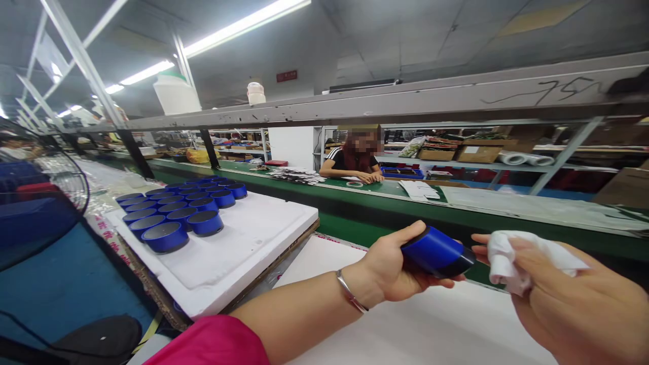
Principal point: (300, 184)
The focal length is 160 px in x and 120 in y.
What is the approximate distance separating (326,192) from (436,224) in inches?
16.61

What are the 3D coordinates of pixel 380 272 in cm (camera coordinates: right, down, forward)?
(9.2, 13.4, 18.4)

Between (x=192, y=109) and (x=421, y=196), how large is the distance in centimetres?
117.3

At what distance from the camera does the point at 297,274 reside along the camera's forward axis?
1.116 feet

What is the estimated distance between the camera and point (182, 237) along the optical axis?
0.306 metres

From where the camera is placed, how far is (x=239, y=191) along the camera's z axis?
50.9 cm

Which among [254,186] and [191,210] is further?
[254,186]

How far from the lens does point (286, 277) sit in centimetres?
33.6

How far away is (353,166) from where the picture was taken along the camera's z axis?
3.790ft

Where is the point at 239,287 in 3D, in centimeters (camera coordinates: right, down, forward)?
(-9.6, 21.3, 25.0)

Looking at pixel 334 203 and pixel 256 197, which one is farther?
pixel 334 203

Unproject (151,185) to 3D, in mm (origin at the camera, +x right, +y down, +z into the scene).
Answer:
(-902, 5, 965)

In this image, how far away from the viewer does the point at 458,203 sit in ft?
2.205

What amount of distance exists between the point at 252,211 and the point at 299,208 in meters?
0.130

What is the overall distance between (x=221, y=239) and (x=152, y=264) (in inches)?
4.53

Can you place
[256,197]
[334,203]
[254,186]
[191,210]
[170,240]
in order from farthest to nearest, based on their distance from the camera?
[254,186]
[334,203]
[256,197]
[191,210]
[170,240]

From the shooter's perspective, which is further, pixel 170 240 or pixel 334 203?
pixel 334 203

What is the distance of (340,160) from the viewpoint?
1134 mm

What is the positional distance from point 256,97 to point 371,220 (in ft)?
2.814

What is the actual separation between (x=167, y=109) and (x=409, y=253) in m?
1.039

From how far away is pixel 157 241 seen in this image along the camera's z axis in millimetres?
280

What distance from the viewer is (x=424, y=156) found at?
66.68 inches

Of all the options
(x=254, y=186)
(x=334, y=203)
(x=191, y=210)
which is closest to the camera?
(x=191, y=210)
